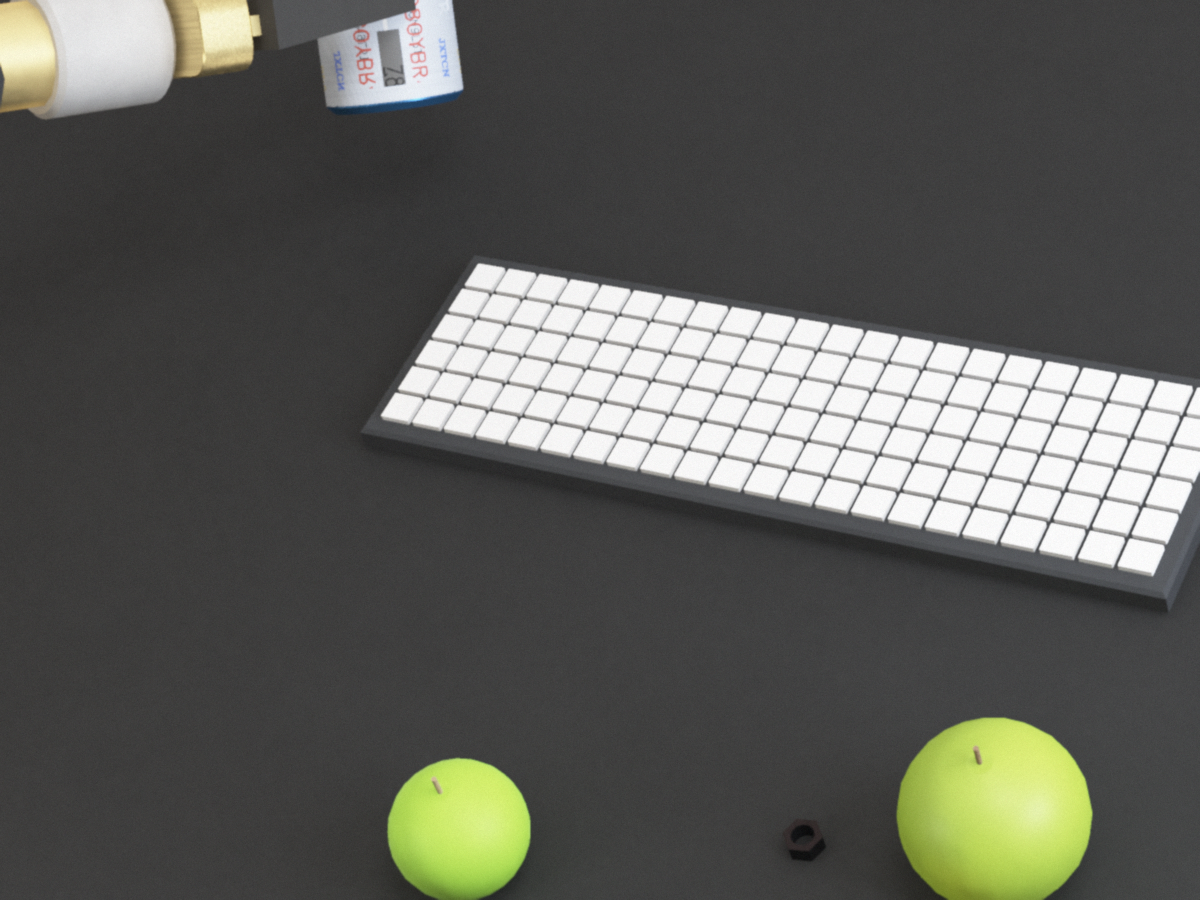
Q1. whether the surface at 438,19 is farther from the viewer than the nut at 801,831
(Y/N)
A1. Y

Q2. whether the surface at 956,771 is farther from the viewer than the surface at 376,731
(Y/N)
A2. N

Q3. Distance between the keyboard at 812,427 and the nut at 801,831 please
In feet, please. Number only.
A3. 0.8

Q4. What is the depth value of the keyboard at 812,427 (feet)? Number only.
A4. 4.9

